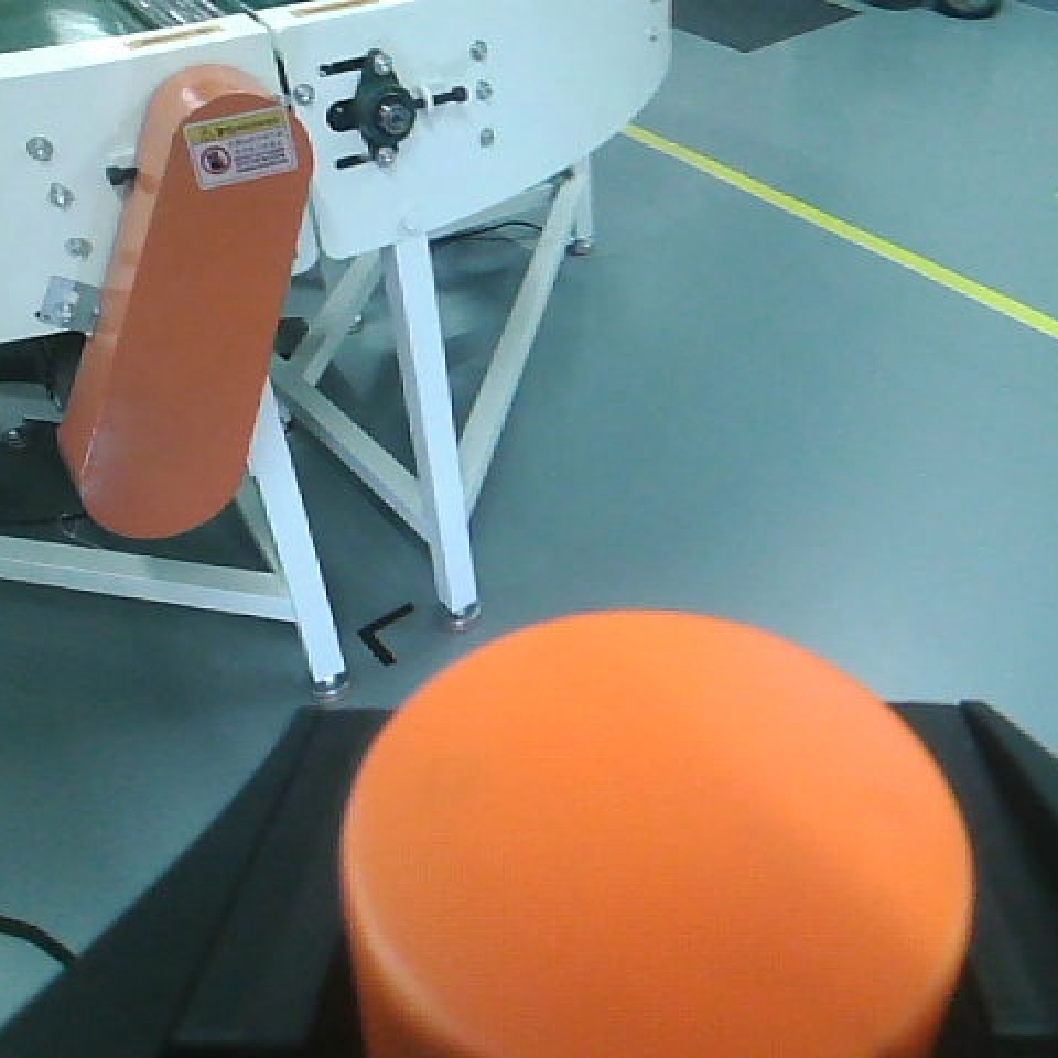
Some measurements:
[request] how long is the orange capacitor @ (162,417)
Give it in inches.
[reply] About 18 inches
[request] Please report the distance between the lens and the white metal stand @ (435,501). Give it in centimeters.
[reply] About 139 centimeters
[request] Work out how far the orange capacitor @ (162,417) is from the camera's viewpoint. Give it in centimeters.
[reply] About 101 centimeters
